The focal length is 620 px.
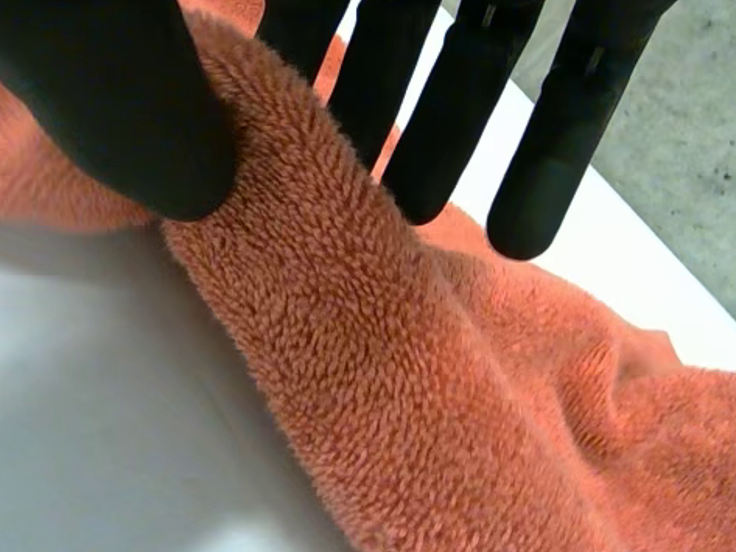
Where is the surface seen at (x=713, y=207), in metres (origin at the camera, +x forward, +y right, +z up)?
(0.572, 0.312, 0.063)

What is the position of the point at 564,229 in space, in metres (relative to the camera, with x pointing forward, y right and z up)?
(0.433, 0.135, 0.033)

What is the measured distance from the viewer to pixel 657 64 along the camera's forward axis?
22.57 inches

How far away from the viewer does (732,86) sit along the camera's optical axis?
54.5 centimetres

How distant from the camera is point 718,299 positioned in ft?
1.917

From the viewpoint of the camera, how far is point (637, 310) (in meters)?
0.418

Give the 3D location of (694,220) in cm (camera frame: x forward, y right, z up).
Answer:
(58.3, 30.1, 5.2)

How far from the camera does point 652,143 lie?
589 millimetres

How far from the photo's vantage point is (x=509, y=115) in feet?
1.804

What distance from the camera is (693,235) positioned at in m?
0.586

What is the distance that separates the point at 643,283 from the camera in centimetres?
46.9

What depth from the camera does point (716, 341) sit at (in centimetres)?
49.6
